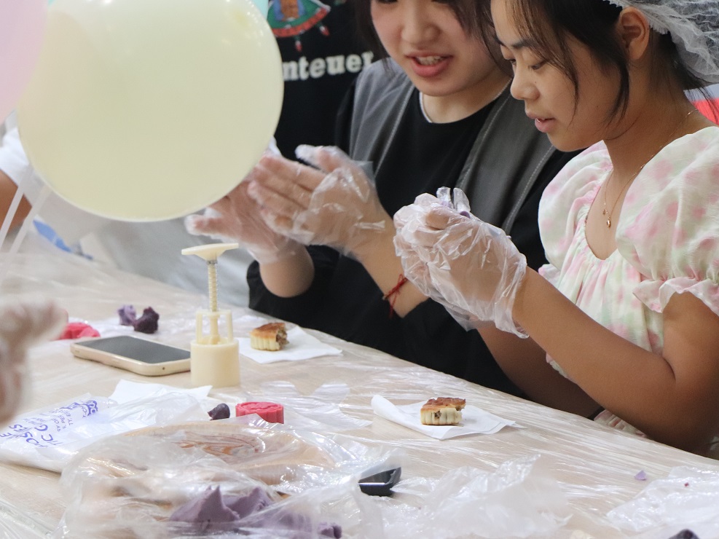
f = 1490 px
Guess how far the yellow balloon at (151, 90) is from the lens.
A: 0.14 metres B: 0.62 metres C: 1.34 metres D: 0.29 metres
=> C
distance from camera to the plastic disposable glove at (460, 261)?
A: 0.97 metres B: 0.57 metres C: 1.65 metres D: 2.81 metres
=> C
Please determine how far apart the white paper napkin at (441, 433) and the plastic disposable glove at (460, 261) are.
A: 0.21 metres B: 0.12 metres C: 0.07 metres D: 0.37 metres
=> A
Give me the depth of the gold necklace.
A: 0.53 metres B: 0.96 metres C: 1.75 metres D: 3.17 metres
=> C
